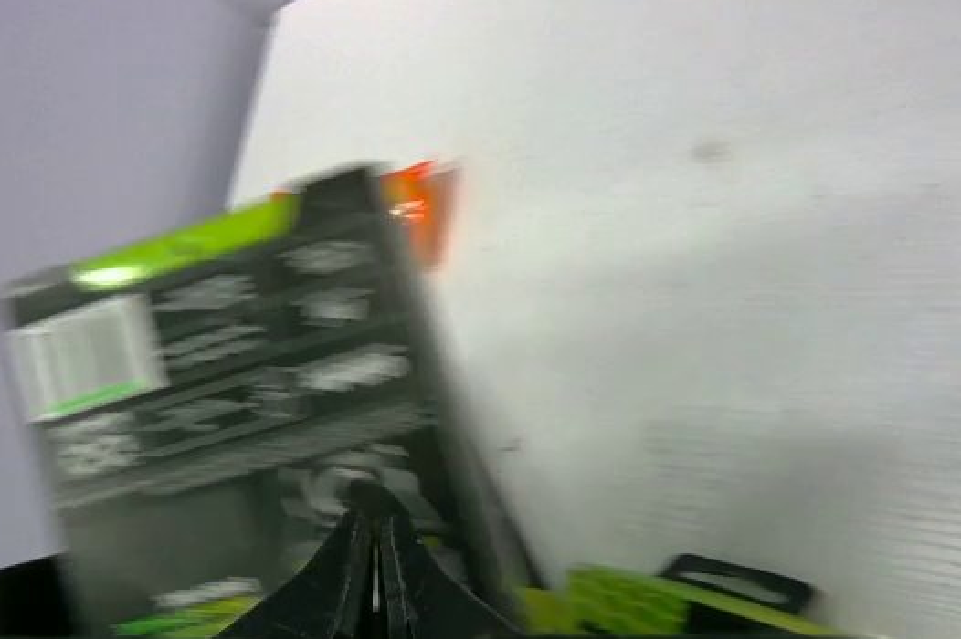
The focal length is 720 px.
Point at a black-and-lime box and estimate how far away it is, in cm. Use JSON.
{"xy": [231, 366], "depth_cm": 15.6}
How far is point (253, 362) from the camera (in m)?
0.155
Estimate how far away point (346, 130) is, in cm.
57.4
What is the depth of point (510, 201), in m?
0.424
